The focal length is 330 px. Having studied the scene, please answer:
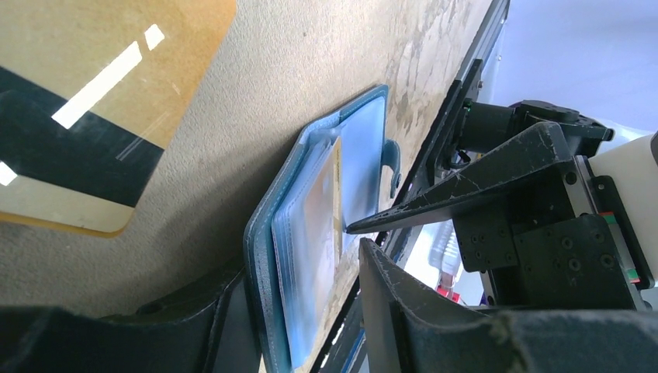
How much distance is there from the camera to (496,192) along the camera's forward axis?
0.175 meters

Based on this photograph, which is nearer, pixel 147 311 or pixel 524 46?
pixel 147 311

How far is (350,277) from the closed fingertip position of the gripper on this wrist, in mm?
135

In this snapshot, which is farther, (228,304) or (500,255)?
(500,255)

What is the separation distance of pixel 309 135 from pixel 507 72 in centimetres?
66.3

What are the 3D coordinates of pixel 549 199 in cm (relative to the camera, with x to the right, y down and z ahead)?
(11.3, 0.5, 17.3)

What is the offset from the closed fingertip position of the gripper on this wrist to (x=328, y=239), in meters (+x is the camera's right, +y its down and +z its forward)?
(0.005, 0.002, 0.028)

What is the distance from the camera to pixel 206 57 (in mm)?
68

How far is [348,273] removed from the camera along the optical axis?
26.7 centimetres

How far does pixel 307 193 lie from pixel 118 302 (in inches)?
2.83

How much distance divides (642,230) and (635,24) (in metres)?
0.562

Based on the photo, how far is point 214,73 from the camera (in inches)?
4.10

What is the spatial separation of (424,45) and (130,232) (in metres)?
0.256

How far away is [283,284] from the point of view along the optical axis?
0.124m

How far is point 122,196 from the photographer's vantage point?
0.062 metres

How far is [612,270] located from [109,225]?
17.5 cm

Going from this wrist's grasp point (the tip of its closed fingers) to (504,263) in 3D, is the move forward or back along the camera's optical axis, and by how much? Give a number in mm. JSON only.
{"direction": "forward", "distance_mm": 41}

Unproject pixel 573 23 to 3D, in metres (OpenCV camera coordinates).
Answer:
(0.395, -0.273, 0.544)

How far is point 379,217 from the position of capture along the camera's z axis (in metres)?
0.198

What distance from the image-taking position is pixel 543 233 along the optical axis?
163mm

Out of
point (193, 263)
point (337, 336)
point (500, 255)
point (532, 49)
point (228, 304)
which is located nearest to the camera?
point (228, 304)

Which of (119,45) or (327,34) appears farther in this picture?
(327,34)

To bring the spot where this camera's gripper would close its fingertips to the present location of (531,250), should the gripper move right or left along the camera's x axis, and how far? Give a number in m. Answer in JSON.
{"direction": "right", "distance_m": 0.110}

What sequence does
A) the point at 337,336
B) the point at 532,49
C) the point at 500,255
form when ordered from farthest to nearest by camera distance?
the point at 532,49, the point at 337,336, the point at 500,255

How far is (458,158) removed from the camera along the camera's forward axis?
44.8 cm

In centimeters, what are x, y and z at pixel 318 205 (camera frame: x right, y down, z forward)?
(-0.7, 0.7, 14.9)
